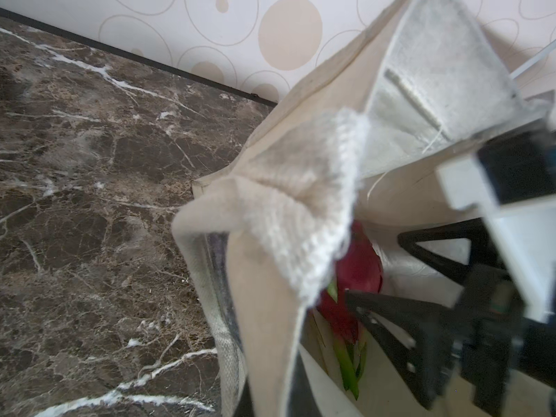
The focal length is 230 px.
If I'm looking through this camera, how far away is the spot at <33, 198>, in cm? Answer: I'd say 23.2 centimeters.
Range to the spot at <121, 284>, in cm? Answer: Maybe 23.7 centimeters.
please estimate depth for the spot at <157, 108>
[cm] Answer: It's 33.3 centimeters away.
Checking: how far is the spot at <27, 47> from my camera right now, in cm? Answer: Close to 28.7 centimeters.
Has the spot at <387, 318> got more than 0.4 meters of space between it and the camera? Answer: nope
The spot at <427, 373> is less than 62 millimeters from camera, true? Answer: nope
